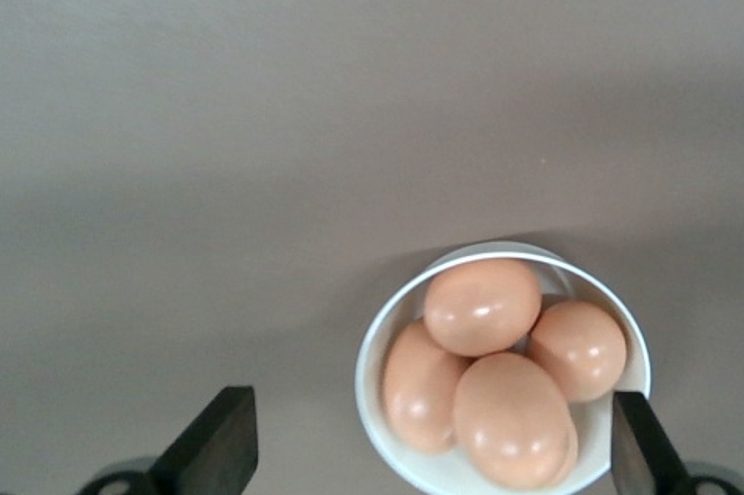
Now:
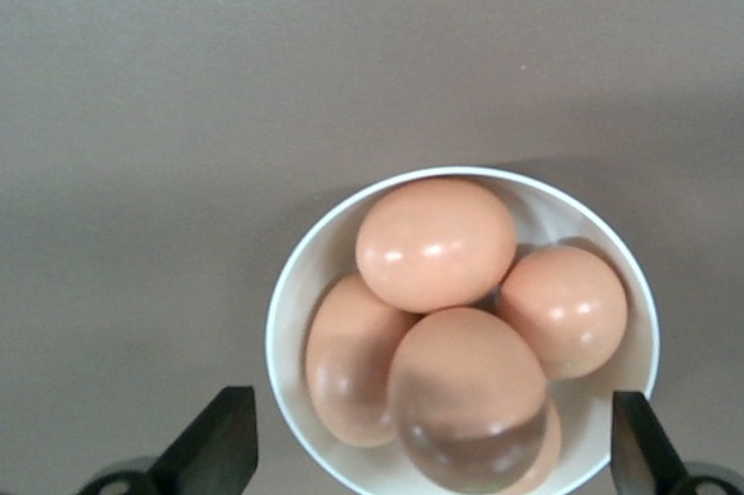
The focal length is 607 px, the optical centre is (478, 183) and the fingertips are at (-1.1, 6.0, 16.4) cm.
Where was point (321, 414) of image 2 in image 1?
[397, 429]
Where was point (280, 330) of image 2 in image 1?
[367, 366]
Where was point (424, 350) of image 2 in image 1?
[478, 387]
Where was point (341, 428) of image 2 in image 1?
[412, 440]
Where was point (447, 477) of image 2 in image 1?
[501, 478]
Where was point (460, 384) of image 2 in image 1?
[506, 412]
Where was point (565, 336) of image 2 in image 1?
[580, 372]
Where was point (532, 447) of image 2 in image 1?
[559, 457]
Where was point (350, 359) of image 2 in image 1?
[420, 390]
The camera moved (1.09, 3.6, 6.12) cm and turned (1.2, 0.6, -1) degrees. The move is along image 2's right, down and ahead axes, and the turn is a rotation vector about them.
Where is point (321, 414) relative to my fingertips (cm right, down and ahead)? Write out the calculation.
Same point in image 1: (397, 429)
Lens distortion: small
Corrected for the turn = (397, 429) rotated by (-1.2, -0.6, 1) degrees = (385, 443)
Shift in x = 385 - 321 = 64 px
Pixels from centre = 385 - 478 = -93 px
Depth = (focal length · move right - pixels from centre · move ahead) / shift = (607 · 1.09 - (-93) · 6.12) / 64 = (661.63 - (-569.16)) / 64 = 1230.79 / 64 = 19.2 cm
Right of the camera = (x - centre x) · depth / focal length = (321 - 478) · 19.2 / 607 = -5.0 cm
Down from the camera = (y - centre y) · depth / focal length = (414 - 183) · 19.2 / 607 = 7.3 cm
From the fingertips = (right, down, depth) - fingertips = (-5.0, 7.3, 19.2) - (-1.1, 6.0, 16.4) = (-3.9, 1.3, 2.8) cm
Between the fingers? no
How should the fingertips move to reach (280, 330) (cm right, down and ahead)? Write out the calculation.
Same point in image 1: (367, 366)
Lens distortion: small
Corrected for the turn = (367, 366) rotated by (-1.2, -0.6, 1) degrees = (356, 378)
Shift in x = 356 - 280 = 76 px
Pixels from centre = 356 - 478 = -122 px
Depth = (focal length · move right - pixels from centre · move ahead) / shift = (607 · 1.09 - (-122) · 6.12) / 76 = (661.63 - (-746.64)) / 76 = 1408.27 / 76 = 18.5 cm
Right of the camera = (x - centre x) · depth / focal length = (280 - 478) · 18.5 / 607 = -6.0 cm
Down from the camera = (y - centre y) · depth / focal length = (330 - 183) · 18.5 / 607 = 4.5 cm
From the fingertips = (right, down, depth) - fingertips = (-6.0, 4.5, 18.5) - (-1.1, 6.0, 16.4) = (-4.9, -1.5, 2.1) cm
Between the fingers? no
